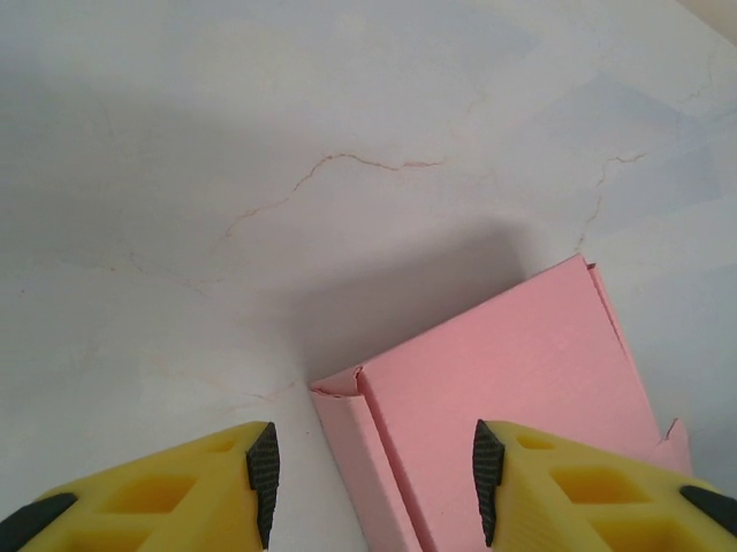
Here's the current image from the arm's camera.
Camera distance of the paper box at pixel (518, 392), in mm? 185 millimeters, roughly.
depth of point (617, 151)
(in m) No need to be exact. I'd say 0.35 meters.
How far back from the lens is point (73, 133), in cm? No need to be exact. The camera is 16 centimeters from point (73, 133).
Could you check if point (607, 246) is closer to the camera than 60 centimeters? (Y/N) Y
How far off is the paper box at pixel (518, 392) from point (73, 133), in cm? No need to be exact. Roughly 20 centimeters.
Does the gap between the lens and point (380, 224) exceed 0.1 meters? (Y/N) Y
